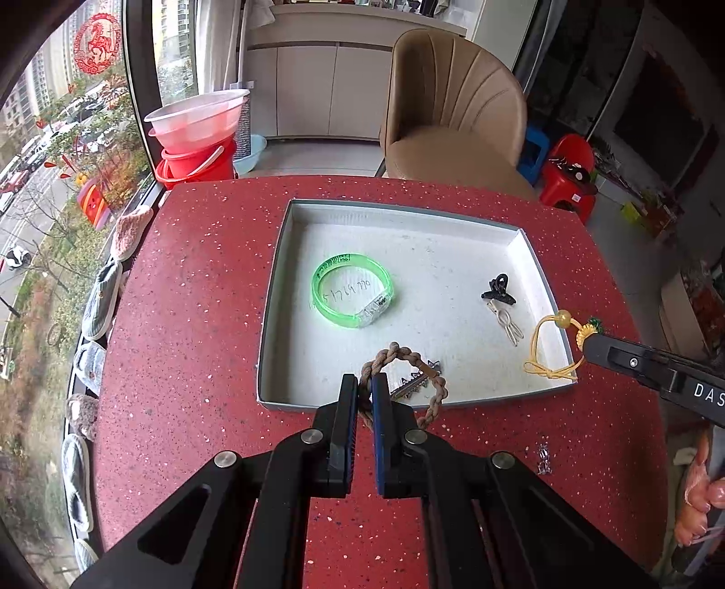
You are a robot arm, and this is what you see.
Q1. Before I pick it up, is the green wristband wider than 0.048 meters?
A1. Yes.

